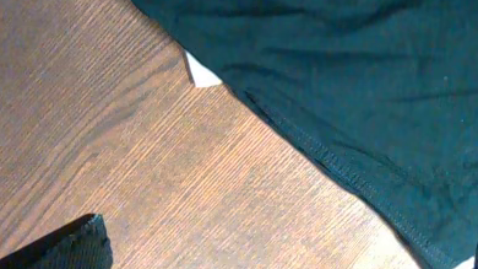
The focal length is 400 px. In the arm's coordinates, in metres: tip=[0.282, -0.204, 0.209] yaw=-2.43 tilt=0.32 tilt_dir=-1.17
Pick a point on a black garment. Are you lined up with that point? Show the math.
Black garment: pixel (434, 14)
Going straight down, the gripper lands at: (266, 102)
Error right in the picture ≈ 0.130 m
Error up in the picture ≈ 0.068 m
Picture right, in the arm's axes = (cos(yaw), sin(yaw)) = (cos(-2.43), sin(-2.43)) = (-0.757, -0.653)
Picture up, in the arm's axes = (-sin(yaw), cos(yaw)) = (0.653, -0.757)
Move = error right · picture right + error up · picture up = 0.130 · (-0.757, -0.653) + 0.068 · (0.653, -0.757) = (-0.054, -0.136) m
New position = tip + move = (0.282, -0.204) + (-0.054, -0.136) = (0.228, -0.340) m
Length of the move = √((-0.054)² + (-0.136)²) = 0.146 m
Lined up (within 0.02 m)? 0.146 ≥ 0.02, so no
